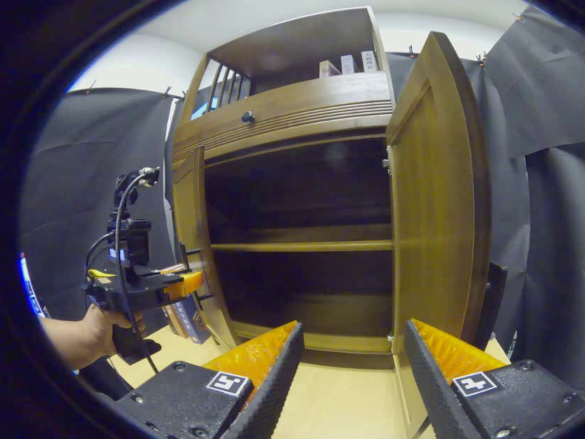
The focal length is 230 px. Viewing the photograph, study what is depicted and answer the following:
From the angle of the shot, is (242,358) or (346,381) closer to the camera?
(242,358)

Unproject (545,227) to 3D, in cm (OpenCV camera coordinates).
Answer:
(92.5, 0.6, 43.7)

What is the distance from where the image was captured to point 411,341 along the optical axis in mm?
101

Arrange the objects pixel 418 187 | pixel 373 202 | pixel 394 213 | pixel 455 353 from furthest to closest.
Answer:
1. pixel 373 202
2. pixel 394 213
3. pixel 418 187
4. pixel 455 353

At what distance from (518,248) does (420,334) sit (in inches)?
40.80

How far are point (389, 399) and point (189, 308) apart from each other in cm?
58.6

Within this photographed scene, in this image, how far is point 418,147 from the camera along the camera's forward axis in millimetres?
167

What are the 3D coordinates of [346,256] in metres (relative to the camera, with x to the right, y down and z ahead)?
(0.181, 0.142, 0.730)

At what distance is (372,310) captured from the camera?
0.588 m

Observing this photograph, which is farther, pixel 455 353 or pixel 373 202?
pixel 373 202

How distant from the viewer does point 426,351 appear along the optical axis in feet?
0.255

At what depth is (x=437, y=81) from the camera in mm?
90

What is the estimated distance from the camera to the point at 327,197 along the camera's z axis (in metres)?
0.695

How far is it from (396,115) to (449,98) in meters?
0.164

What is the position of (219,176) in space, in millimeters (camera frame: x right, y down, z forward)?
(-223, -144, 645)

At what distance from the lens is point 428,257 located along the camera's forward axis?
15.7cm

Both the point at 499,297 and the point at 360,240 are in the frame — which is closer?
the point at 499,297

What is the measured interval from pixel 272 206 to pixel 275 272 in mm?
292

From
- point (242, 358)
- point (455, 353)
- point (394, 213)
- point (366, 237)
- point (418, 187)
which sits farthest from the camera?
point (366, 237)

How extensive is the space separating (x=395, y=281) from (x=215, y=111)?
0.560 m

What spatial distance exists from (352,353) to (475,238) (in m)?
0.582

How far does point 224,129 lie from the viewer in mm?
446

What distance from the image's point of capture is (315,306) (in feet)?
2.211
